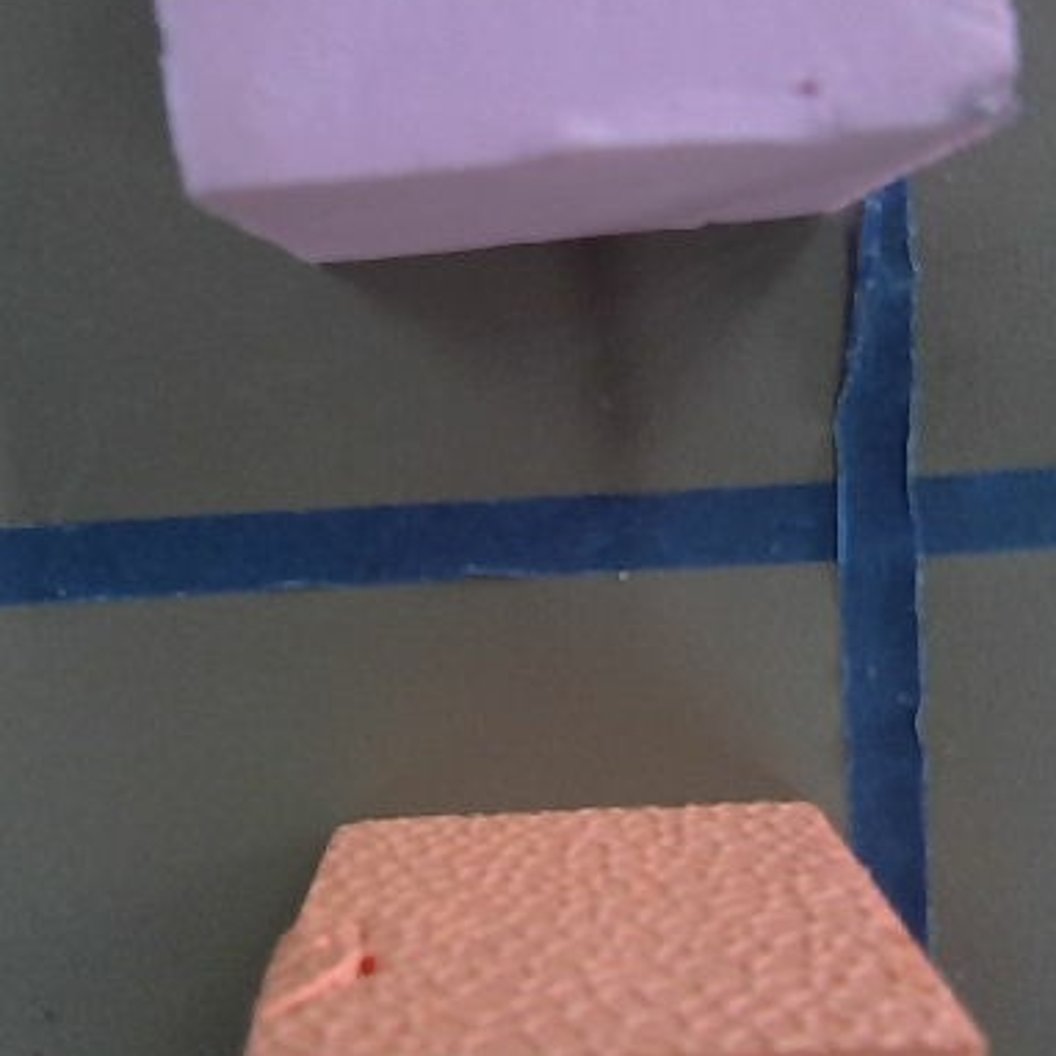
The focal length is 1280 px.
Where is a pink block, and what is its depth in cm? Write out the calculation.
Pixel: (443, 37)
Edge pixels: (164, 44), (1015, 44)
Size in pixels = 1015 − 164 = 851 px
True size ≈ 6.3 cm
Distance = focal length × true size / size in pixels = 1280 × 6.3 / 851 = 9.5 cm
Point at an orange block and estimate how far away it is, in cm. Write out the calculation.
Pixel: (584, 982)
Edge pixels: (266, 978), (941, 978)
Size in pixels = 941 − 266 = 675 px
True size ≈ 5.9 cm
Distance = focal length × true size / size in pixels = 1280 × 5.9 / 675 = 11.2 cm
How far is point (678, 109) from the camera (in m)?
0.10
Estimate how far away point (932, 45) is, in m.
0.10
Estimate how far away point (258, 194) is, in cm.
10.0
